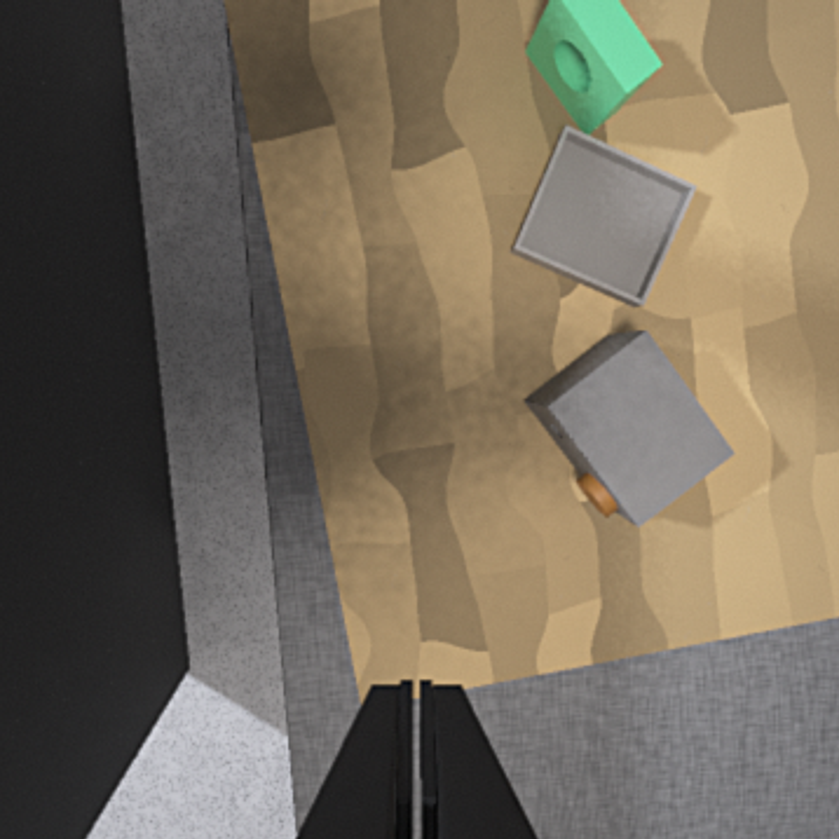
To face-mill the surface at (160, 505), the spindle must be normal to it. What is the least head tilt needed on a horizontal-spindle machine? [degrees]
0
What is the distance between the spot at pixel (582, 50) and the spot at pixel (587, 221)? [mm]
97
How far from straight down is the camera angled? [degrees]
7
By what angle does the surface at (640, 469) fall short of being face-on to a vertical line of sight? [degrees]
0
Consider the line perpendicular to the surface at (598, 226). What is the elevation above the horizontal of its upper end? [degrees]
90
